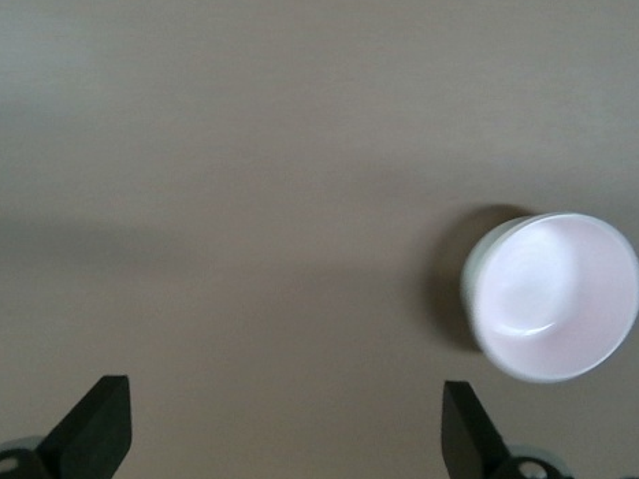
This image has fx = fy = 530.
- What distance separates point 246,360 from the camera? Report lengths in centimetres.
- It's about 40 cm away.
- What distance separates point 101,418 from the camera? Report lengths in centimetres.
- It's about 14 cm away.
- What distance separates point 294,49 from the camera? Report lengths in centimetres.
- It's about 35 cm away.
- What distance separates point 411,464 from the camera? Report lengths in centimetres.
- It's about 43 cm away.
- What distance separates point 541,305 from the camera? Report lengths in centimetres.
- It's about 40 cm away.
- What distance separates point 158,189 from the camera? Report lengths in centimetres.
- It's about 36 cm away.
